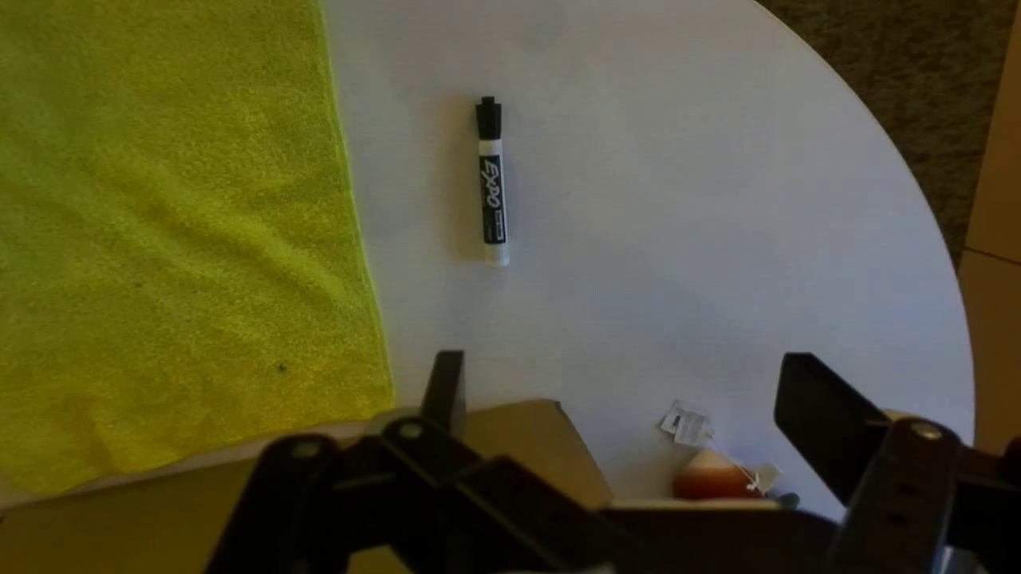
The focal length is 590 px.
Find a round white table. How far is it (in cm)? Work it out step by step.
Location: (679, 240)
Opposite edges: (368, 259), (949, 259)
Size in the image = 949 - 368 = 581 px
Actual size ≈ 49.8 cm
Depth = focal length × actual size / size in the image = 590 × 49.8 / 581 = 50.6 cm
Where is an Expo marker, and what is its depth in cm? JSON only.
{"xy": [493, 182], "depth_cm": 42.8}
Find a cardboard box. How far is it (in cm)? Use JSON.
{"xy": [530, 446], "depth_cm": 45.4}
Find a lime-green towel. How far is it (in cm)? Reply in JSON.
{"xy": [191, 240], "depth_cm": 40.4}
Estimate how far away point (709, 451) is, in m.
0.578
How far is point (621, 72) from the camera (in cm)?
42.9
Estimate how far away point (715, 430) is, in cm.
57.1
